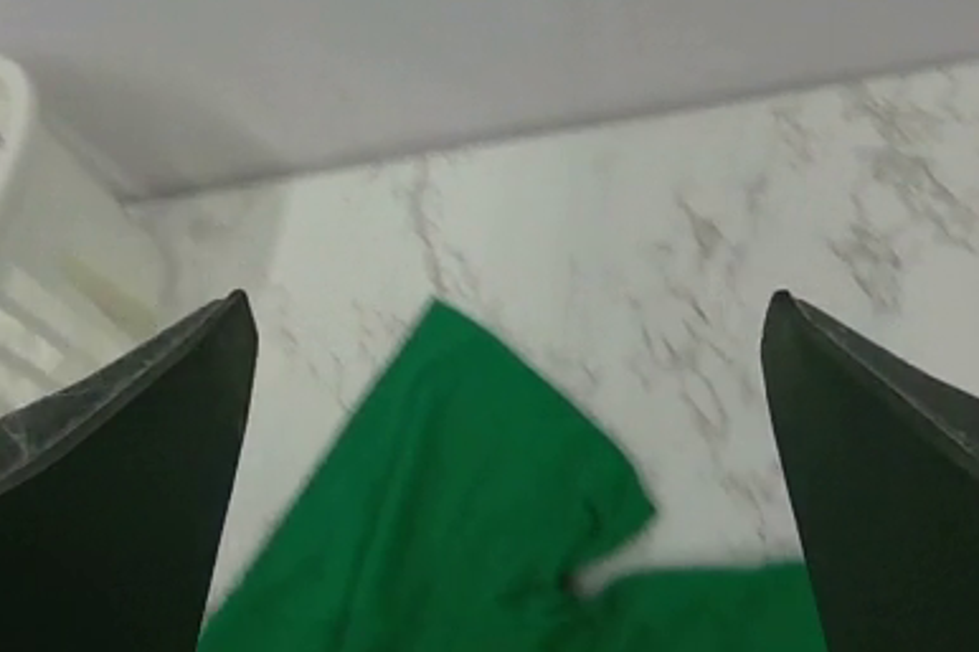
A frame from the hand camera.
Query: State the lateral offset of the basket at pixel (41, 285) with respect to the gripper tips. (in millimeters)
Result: left: 242 mm
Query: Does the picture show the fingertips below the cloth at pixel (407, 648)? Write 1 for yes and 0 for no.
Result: 0
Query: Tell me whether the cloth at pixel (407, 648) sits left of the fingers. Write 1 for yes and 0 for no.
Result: 1
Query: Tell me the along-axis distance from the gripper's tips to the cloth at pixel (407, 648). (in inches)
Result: approximately 1.8 in
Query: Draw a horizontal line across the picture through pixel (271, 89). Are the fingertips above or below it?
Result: below
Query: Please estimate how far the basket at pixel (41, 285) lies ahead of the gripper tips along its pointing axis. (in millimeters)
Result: approximately 213 mm
